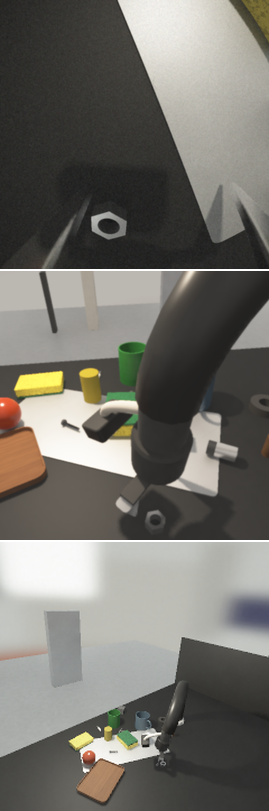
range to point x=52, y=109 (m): 0.11
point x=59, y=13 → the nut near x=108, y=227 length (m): 0.16
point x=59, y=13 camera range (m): 0.10
